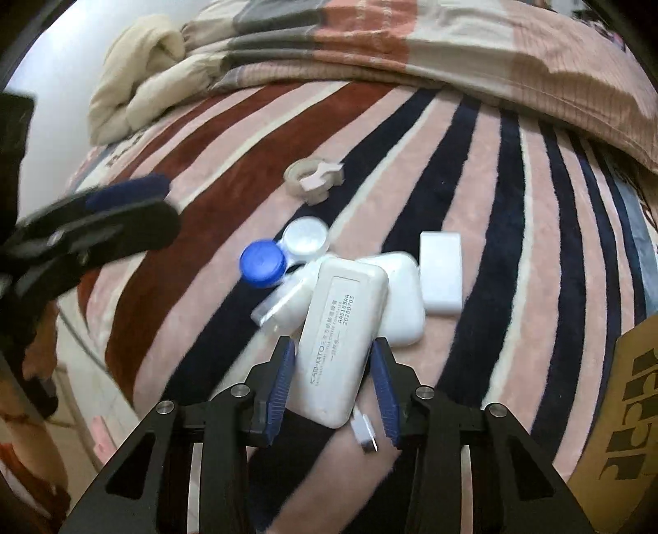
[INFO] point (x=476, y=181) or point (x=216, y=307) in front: Point (x=216, y=307)
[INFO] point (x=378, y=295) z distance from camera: 11 centimeters
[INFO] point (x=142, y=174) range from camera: 27 centimeters
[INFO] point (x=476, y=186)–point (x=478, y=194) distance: 1 centimeter
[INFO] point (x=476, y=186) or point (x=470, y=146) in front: Point (x=476, y=186)
